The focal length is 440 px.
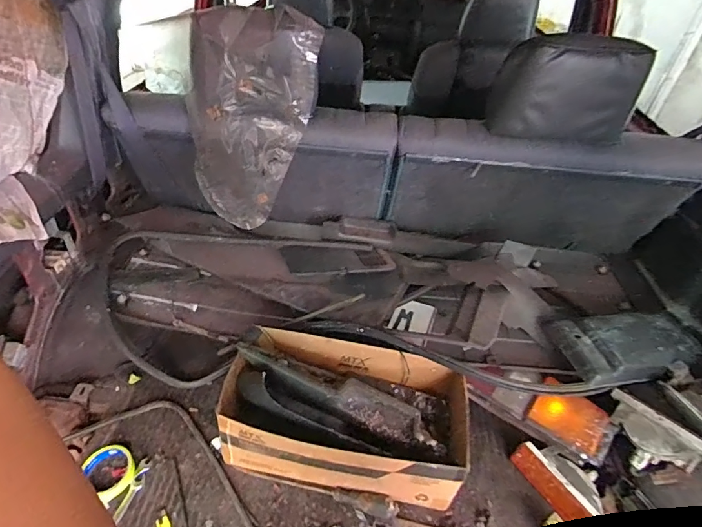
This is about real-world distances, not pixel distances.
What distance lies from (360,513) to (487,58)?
1506 millimetres

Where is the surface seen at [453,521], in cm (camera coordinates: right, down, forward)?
(17.2, 43.6, 75.5)

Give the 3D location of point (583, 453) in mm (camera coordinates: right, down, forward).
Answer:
(407, 334, 803)

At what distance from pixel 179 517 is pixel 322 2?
169.8 centimetres

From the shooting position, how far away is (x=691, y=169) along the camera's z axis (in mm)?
894

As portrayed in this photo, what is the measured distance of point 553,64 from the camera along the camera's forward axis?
792mm

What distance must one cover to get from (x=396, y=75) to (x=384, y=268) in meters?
1.71

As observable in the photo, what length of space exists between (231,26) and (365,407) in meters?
0.72

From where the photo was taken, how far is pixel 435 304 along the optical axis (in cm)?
102.7

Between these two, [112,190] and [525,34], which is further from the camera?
[525,34]

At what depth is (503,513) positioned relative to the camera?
77.6 cm

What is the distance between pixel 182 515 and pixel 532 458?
2.024ft

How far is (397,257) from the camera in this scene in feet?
3.70

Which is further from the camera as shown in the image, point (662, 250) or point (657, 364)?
point (662, 250)

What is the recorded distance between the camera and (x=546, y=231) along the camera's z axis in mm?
1182

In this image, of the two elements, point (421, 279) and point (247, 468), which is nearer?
point (247, 468)

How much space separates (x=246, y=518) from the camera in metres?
0.72

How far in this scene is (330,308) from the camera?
92.8 centimetres

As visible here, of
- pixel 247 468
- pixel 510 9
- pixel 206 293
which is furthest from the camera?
pixel 510 9

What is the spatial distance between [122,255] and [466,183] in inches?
32.40

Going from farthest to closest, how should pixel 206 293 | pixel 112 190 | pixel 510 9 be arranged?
pixel 510 9
pixel 112 190
pixel 206 293

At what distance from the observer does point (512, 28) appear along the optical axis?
4.954 ft

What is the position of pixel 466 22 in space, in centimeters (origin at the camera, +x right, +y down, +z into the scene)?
(39.9, -83.8, 156.2)
